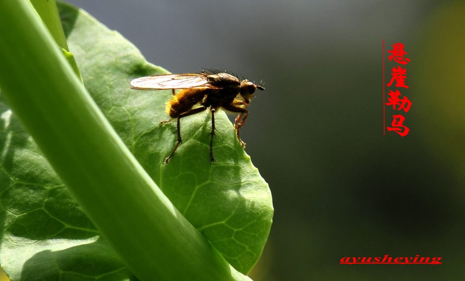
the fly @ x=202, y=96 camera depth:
2.5 inches
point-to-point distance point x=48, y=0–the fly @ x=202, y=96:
0.8 inches
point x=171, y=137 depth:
1.9 inches
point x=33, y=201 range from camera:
1.9 inches
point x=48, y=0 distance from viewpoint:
1.8 inches
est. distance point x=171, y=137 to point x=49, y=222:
0.4 inches
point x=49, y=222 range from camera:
1.9 inches
